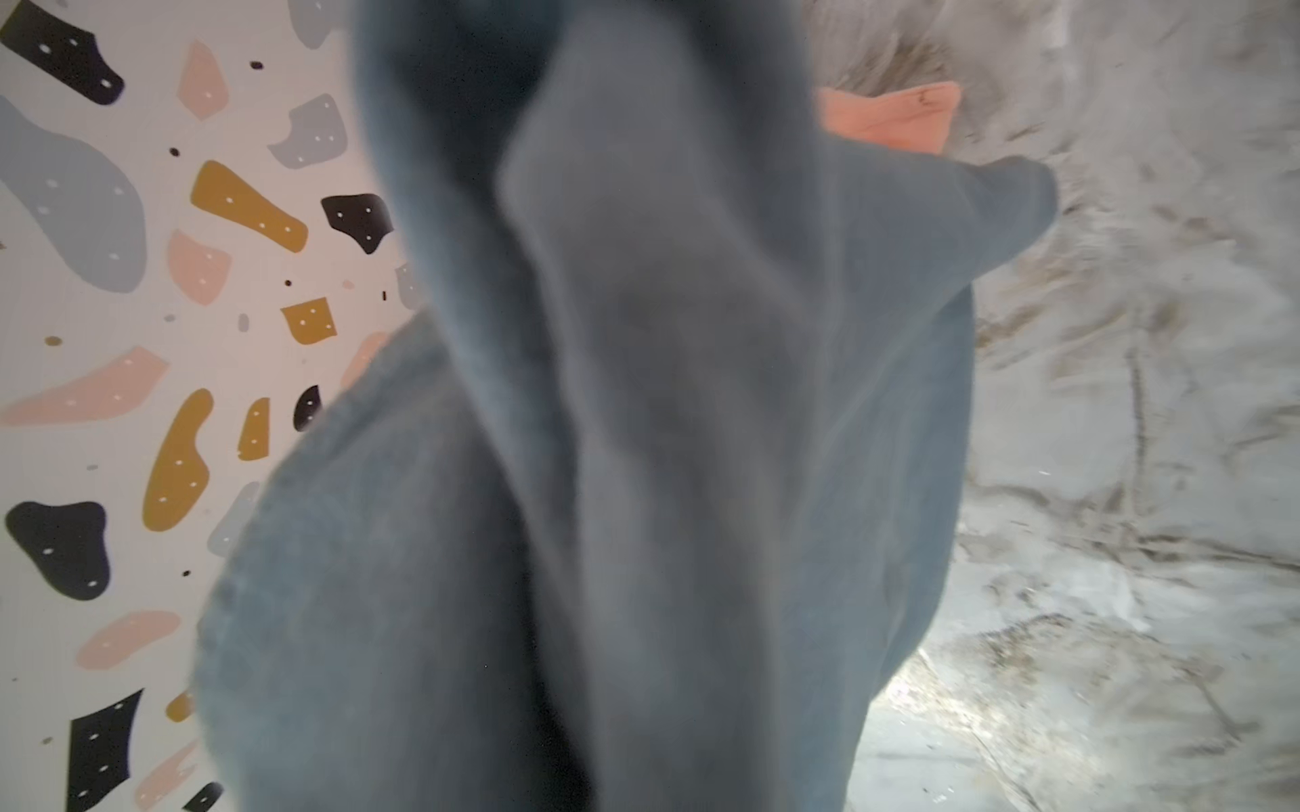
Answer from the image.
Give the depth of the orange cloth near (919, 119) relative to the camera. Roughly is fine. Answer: approximately 19 cm
